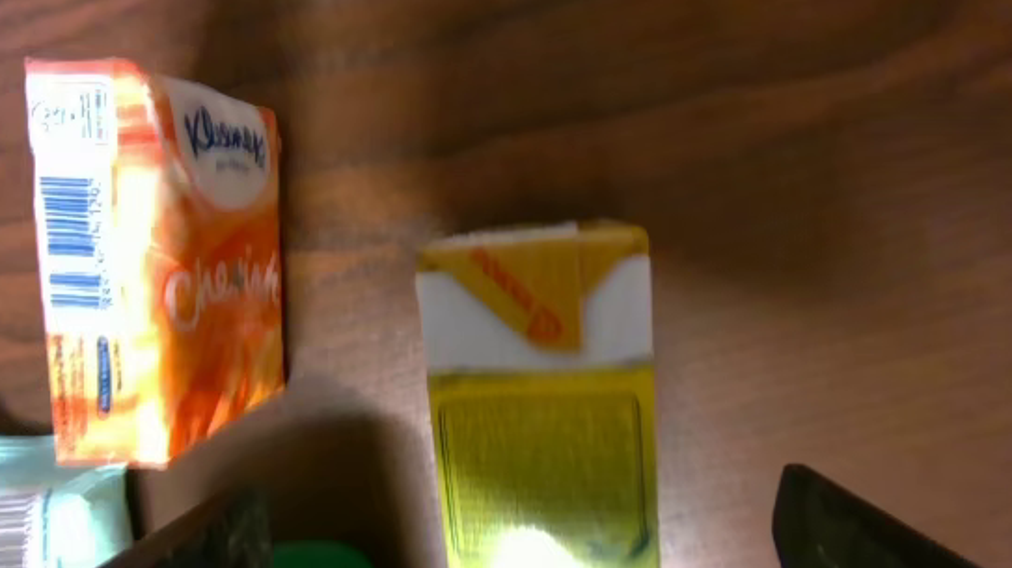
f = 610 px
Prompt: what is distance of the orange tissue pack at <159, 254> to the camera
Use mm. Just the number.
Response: 109

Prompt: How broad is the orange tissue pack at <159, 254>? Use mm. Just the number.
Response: 50

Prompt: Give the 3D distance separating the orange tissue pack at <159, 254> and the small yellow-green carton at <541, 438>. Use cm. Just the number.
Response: 8

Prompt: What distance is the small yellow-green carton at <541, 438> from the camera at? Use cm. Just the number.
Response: 10

